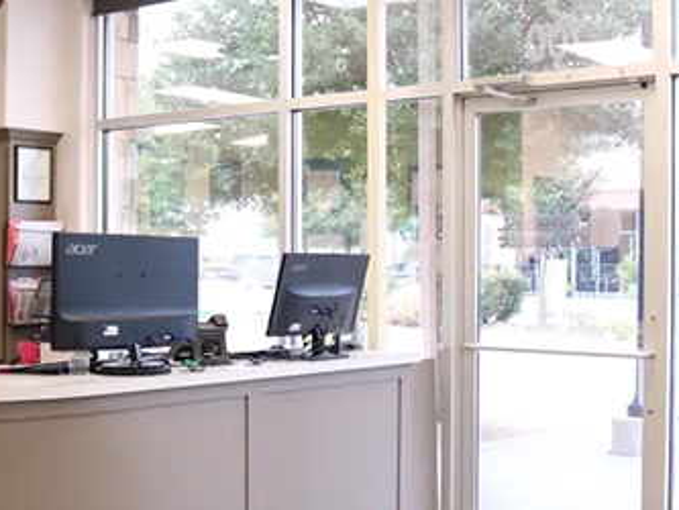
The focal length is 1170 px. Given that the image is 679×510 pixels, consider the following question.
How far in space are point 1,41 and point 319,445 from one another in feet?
11.9

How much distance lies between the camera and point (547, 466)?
5589 mm

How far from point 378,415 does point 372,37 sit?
6.65ft

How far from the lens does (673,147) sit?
16.7 ft

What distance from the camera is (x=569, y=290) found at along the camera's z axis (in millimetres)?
5464

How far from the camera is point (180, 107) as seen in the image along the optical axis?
6953 mm

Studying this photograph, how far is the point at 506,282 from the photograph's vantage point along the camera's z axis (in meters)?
5.68

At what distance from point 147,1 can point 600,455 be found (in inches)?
147

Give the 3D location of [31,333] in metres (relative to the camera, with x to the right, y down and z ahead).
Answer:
(-1.91, 0.49, 7.28)

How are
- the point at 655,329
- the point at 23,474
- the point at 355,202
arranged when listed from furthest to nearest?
the point at 355,202 > the point at 655,329 > the point at 23,474

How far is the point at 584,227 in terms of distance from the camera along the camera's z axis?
5.41 m

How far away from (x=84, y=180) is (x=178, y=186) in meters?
0.71

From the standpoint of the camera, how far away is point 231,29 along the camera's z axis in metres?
6.75

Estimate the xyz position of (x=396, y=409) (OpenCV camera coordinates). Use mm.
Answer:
(257, 692, 5257)

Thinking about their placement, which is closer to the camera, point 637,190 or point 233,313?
point 637,190

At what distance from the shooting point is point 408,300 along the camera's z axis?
5959mm

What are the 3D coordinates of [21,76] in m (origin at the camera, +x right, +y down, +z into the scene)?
(-1.94, -1.09, 7.15)

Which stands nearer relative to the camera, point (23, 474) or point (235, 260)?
point (23, 474)

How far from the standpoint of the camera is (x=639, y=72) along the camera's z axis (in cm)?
511

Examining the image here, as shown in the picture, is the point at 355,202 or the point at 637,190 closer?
the point at 637,190

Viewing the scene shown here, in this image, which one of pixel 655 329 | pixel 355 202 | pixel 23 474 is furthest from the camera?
pixel 355 202

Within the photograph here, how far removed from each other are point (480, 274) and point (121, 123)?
2642 millimetres

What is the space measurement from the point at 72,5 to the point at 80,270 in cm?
382
